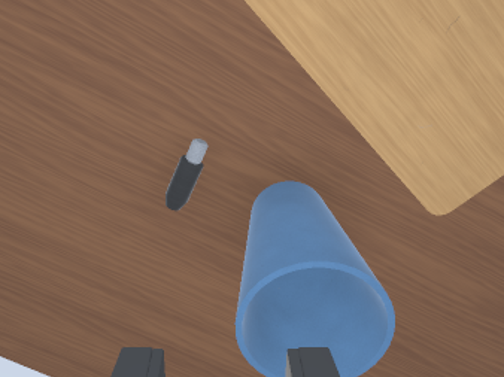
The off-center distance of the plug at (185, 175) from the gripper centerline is 2.3cm to the left.
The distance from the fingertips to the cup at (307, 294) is 15.6cm.
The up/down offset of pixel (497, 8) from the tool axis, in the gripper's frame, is 7.3cm up.
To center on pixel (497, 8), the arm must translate right.
